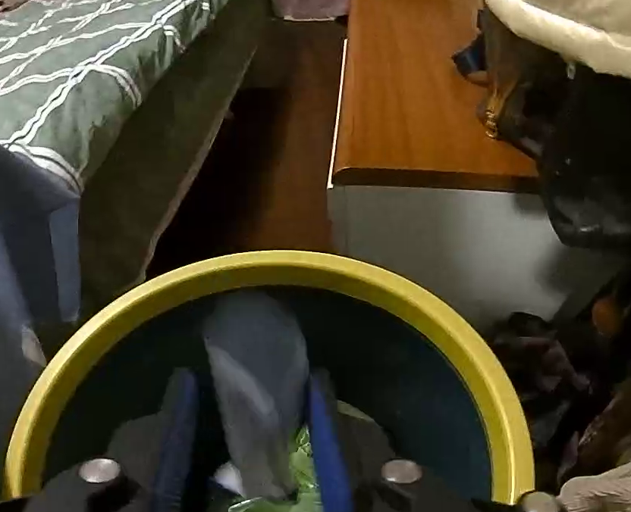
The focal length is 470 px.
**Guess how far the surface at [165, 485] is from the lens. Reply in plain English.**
7.5 centimetres from the camera.

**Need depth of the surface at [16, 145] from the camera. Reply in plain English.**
Estimated at 62.6 centimetres.

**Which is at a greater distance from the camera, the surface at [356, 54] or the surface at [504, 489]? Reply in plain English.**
The more distant is the surface at [356, 54].

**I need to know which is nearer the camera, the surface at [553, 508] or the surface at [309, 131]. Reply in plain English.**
The surface at [553, 508], I think.

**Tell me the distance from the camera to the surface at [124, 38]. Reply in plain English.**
Its depth is about 95.4 centimetres.

